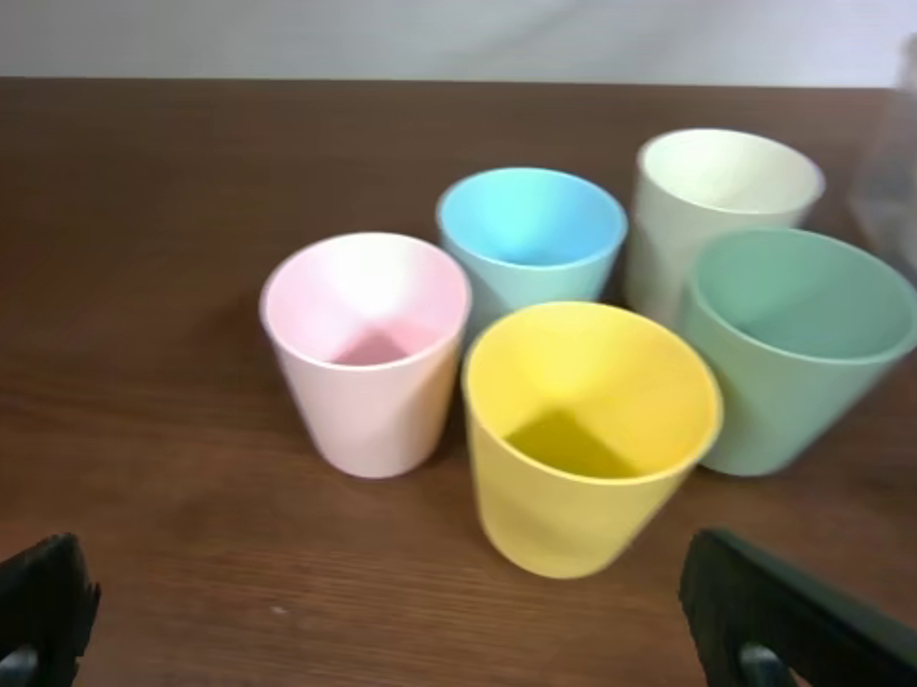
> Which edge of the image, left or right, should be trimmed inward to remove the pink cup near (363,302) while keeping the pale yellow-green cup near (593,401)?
left
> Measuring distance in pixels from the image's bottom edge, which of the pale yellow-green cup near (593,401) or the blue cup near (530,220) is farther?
the blue cup
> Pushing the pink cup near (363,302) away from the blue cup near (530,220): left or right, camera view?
left
